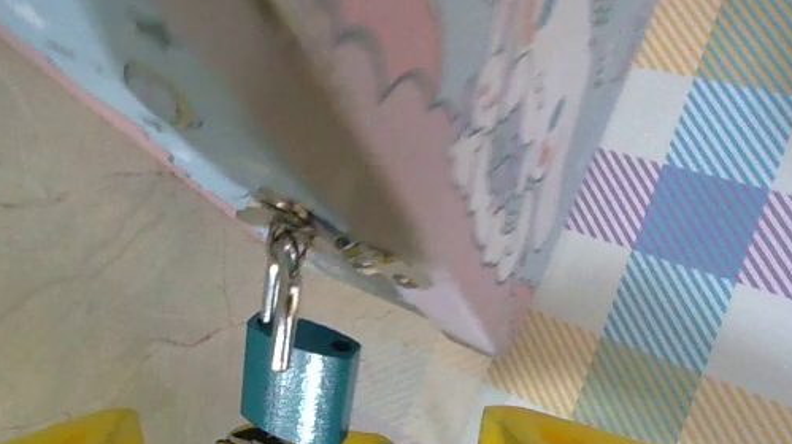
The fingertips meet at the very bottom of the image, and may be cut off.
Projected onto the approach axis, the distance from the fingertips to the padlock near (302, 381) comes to 1.3 inches.
